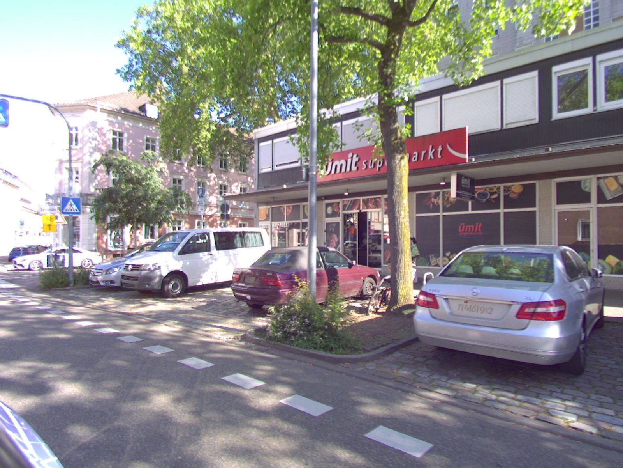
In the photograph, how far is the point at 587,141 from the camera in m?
10.7

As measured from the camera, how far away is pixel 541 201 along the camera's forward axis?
37.8ft

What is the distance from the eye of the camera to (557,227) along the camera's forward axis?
1124 centimetres

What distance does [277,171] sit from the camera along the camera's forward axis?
19726mm

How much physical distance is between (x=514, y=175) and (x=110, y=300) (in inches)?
489

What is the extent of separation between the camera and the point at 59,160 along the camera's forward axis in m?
31.7

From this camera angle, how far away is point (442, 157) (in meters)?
11.5

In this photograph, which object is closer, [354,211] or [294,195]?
[354,211]

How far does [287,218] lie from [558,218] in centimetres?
1168

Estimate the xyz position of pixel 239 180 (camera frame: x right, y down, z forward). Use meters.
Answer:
(-7.68, -5.58, 41.79)

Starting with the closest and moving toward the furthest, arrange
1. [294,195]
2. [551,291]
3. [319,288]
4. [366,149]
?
[551,291], [319,288], [366,149], [294,195]

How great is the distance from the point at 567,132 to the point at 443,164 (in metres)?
3.69

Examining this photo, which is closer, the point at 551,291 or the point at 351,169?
the point at 551,291

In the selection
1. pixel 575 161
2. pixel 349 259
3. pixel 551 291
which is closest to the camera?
pixel 551 291

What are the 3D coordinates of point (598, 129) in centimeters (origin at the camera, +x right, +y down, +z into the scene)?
(805, -283, 1059)

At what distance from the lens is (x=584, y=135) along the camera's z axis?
10782 mm

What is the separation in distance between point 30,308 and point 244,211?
109 feet

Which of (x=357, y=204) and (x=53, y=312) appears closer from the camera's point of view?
(x=53, y=312)

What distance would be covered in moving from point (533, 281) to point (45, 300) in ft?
38.3

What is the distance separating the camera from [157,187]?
16154 mm

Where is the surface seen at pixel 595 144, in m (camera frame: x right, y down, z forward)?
(6.66, -2.05, 8.88)

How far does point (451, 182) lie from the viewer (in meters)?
11.7

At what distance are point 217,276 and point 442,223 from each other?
26.0ft
